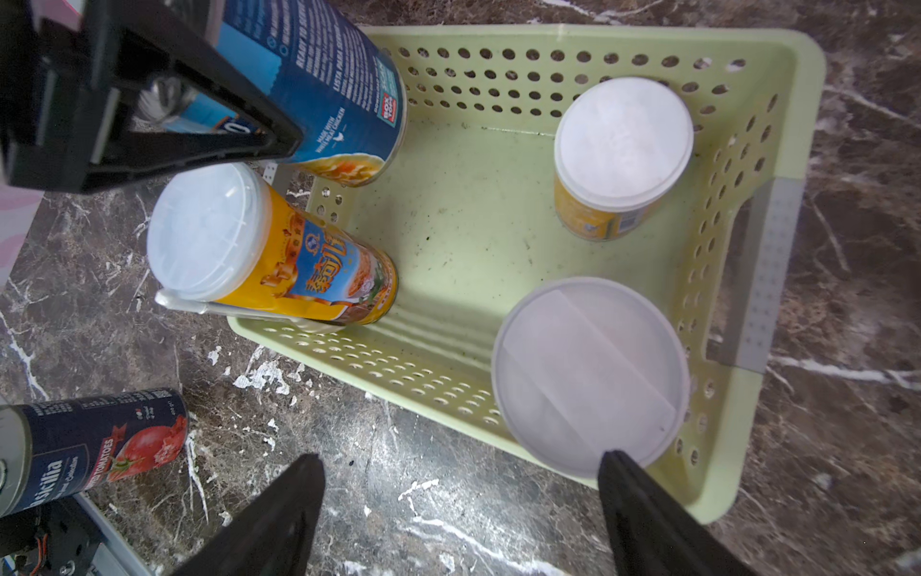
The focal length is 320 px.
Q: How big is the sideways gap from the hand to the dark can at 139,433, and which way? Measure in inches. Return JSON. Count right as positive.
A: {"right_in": -11.3}
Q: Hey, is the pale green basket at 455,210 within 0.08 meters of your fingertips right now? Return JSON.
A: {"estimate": false}
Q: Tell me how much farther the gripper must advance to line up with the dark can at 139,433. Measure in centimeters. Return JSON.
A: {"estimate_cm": 13.9}
